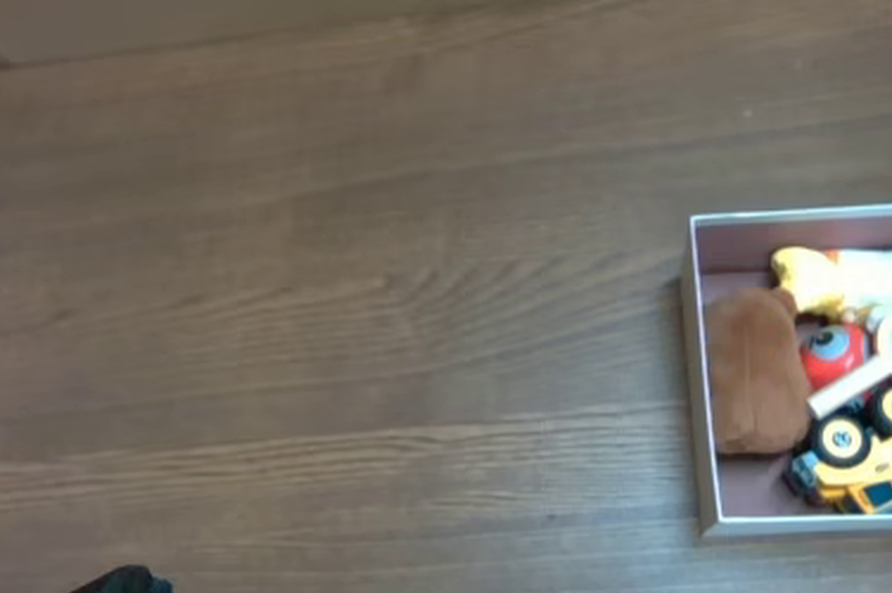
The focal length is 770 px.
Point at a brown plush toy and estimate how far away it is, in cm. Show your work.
Location: (760, 383)
Opposite edges: (752, 289), (764, 452)
Span in the image = √((764 - 752)² + (452 - 289)²) = 163 px
Physical span ≈ 10.1 cm
Distance from the camera = focal length × physical span / span in the image = 770 × 10.1 / 163 = 47.7 cm
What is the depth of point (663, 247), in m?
0.586
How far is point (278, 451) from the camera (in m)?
0.557
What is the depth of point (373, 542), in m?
0.530
